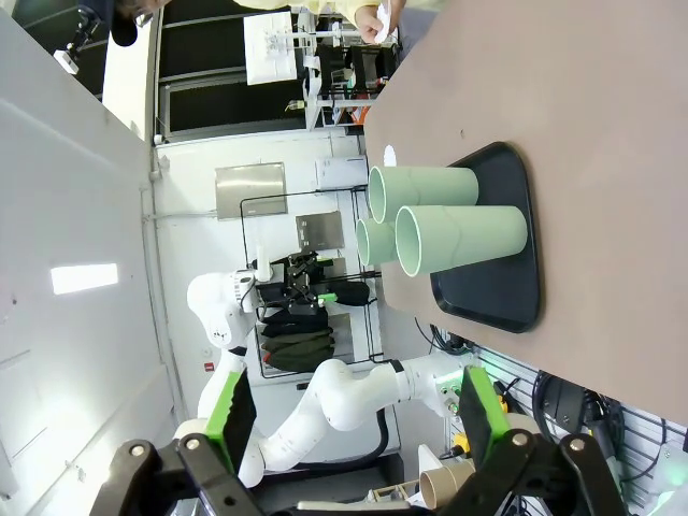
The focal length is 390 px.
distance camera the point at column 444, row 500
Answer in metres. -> Approx. 0.625 m
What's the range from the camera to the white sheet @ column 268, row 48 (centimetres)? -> Approx. 283.8 cm
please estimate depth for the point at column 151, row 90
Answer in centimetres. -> Approx. 358.5 cm
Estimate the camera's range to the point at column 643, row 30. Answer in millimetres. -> Approx. 223 mm
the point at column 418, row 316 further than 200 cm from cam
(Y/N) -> N
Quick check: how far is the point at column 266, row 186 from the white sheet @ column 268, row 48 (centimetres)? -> Approx. 162.7 cm
